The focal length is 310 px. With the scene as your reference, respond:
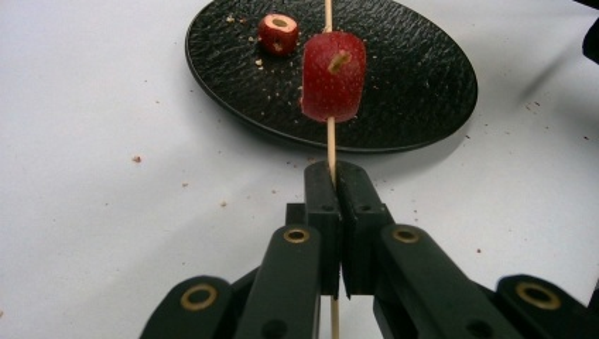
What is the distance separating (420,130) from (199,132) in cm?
13.2

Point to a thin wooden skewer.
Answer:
[331,140]

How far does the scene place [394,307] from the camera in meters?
0.071

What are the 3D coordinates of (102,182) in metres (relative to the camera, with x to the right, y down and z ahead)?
(-0.101, 0.007, 0.156)

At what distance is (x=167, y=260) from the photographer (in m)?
0.137

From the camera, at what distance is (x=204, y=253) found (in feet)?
0.462

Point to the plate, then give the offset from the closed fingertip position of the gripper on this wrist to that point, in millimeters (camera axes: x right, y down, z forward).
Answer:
(417, 85), offset (76, -69, 109)

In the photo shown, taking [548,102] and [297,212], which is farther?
[548,102]

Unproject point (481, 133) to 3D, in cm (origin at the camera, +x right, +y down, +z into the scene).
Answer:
(12.9, -2.6, 21.7)

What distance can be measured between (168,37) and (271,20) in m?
0.087

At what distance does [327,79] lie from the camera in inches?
4.29

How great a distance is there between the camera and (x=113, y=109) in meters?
0.188

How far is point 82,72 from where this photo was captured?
206 mm

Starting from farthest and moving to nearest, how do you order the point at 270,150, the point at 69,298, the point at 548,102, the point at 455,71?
1. the point at 548,102
2. the point at 455,71
3. the point at 270,150
4. the point at 69,298

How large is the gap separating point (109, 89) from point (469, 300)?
22.5cm

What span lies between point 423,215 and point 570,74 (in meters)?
0.247

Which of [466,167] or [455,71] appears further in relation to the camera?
[455,71]

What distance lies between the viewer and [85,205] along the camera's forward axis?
14.8 centimetres

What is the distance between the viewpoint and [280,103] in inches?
7.45
